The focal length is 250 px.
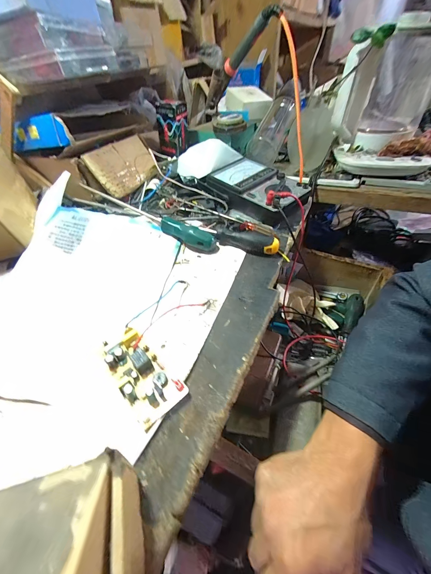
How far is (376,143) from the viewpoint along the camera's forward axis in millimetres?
511

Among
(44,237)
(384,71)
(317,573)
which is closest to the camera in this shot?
(317,573)

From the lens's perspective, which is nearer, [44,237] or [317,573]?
[317,573]

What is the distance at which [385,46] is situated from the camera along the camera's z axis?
44.0 centimetres

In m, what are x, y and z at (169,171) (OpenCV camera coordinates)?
(-0.093, -0.232, 0.510)

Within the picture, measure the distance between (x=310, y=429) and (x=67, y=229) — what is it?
0.457 metres

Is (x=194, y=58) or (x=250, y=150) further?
(x=194, y=58)

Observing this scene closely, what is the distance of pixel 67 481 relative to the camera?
6.20 inches

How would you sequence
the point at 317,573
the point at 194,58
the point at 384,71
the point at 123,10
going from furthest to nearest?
1. the point at 194,58
2. the point at 384,71
3. the point at 123,10
4. the point at 317,573

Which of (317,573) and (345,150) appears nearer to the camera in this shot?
(317,573)

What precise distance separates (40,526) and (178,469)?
97mm

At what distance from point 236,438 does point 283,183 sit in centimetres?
42.7

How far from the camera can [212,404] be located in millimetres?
239

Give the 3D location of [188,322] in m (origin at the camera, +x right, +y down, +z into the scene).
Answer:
(-0.032, 0.042, 0.306)

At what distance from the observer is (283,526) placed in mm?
212

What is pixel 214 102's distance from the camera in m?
0.553

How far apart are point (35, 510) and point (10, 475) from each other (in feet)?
0.279

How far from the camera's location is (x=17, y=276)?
36.0 centimetres

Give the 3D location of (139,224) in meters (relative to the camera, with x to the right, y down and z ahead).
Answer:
(-0.124, -0.102, 0.413)

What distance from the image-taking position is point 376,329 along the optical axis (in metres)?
0.300

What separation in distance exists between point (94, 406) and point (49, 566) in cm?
13.3

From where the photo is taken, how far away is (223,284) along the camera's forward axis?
1.134 ft

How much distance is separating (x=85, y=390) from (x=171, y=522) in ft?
0.447
